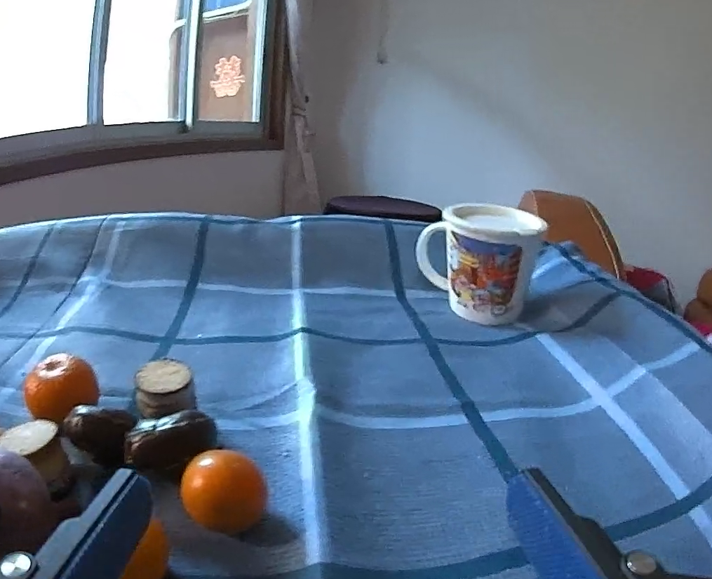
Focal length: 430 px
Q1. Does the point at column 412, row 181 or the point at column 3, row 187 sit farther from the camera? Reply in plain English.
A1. The point at column 412, row 181, I'd say.

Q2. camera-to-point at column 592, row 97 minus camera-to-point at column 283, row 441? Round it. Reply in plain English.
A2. About 1.8 metres.

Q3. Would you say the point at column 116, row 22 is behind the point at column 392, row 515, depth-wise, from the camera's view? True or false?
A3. True.

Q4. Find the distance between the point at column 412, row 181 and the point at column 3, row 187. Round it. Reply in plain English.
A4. My estimate is 2.1 metres.

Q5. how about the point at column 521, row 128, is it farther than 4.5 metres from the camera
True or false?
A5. False.

